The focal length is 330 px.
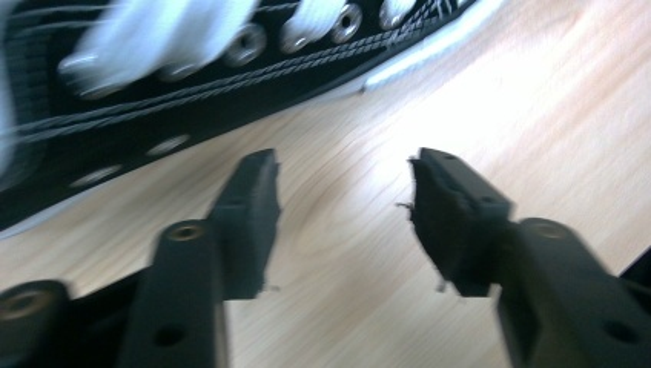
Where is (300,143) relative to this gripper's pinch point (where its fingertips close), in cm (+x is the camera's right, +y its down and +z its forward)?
(-2.1, -2.0, 3.5)

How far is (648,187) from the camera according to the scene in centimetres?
17.6

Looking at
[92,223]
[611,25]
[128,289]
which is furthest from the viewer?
[611,25]

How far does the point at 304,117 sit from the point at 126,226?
0.089 meters

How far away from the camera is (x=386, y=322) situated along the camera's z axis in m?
0.164

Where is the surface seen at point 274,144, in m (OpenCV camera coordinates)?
(-0.022, -0.017, 0.145)

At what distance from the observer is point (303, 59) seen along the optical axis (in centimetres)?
12.8

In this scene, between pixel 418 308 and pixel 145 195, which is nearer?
pixel 145 195

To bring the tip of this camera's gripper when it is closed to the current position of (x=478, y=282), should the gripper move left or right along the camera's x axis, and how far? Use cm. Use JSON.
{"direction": "right", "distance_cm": 2.8}

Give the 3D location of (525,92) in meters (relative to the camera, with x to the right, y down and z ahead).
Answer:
(0.097, -0.044, 0.160)

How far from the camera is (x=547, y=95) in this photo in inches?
6.36

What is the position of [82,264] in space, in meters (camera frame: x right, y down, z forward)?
(-0.103, 0.034, 0.140)

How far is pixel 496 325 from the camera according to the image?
0.566 feet

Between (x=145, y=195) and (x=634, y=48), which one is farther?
(x=634, y=48)

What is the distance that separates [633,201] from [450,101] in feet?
0.385

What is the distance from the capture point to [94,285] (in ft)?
0.465

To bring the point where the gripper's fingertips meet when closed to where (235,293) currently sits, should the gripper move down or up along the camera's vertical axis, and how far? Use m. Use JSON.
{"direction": "down", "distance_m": 0.026}

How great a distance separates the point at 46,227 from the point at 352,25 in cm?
14.9

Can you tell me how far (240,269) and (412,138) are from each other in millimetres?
104

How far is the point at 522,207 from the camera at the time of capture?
0.167 meters

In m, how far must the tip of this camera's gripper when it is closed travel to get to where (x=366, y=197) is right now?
0.044

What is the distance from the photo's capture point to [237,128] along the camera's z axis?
0.138 meters

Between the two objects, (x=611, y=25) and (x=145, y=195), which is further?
(x=611, y=25)

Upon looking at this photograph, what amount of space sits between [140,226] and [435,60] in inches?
5.88

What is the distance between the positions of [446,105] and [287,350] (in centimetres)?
13.8

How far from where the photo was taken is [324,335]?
0.160 m

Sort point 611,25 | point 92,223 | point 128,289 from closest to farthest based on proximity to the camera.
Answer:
point 128,289 < point 92,223 < point 611,25
